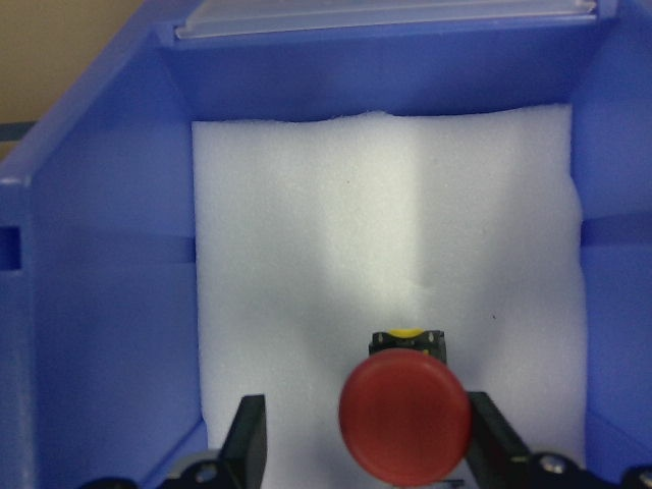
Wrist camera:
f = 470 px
Operator: From the viewpoint of this shot, is the surface at (247, 262) under 10 inches away?
[a] No [b] Yes
Robot: [b] Yes
Operator: what is distance of the surface at (158, 227) to the camera
[a] 11.5 inches [b] 7.1 inches [c] 18.6 inches [d] 4.3 inches
Robot: [b] 7.1 inches
Operator: What is the depth value of the surface at (186, 423)?
[a] 5.5 inches [b] 7.8 inches [c] 11.0 inches [d] 15.5 inches
Robot: [b] 7.8 inches
Operator: Order the surface at (618, 31) and the surface at (557, 311) by distance to the camera: which is closest?
[a] the surface at (618, 31) [b] the surface at (557, 311)
Robot: [a] the surface at (618, 31)
Operator: checking depth order, the surface at (256, 323) or the surface at (117, 191) nearer the camera?
[a] the surface at (117, 191) [b] the surface at (256, 323)
Robot: [a] the surface at (117, 191)
Operator: What distance separates the surface at (247, 262) from the surface at (618, 31)?
[a] 17.5 inches [b] 6.8 inches [c] 10.9 inches
Robot: [b] 6.8 inches
